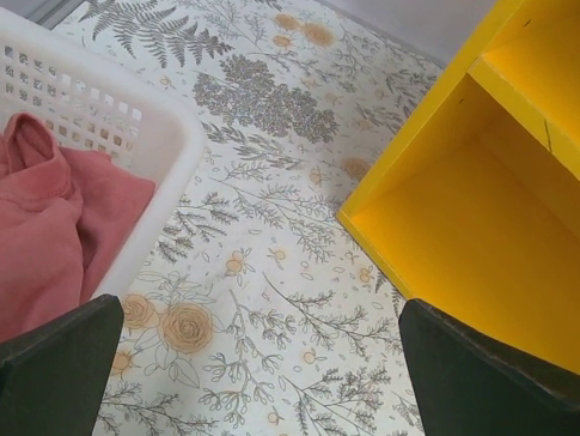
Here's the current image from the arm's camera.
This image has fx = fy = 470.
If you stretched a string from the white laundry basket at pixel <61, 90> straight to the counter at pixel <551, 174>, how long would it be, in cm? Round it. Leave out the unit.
47
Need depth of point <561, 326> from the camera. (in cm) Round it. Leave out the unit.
44
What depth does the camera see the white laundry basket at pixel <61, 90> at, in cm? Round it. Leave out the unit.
31
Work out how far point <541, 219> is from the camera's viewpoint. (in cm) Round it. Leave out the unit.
51
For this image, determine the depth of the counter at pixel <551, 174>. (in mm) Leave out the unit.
504
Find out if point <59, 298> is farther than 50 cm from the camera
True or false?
false
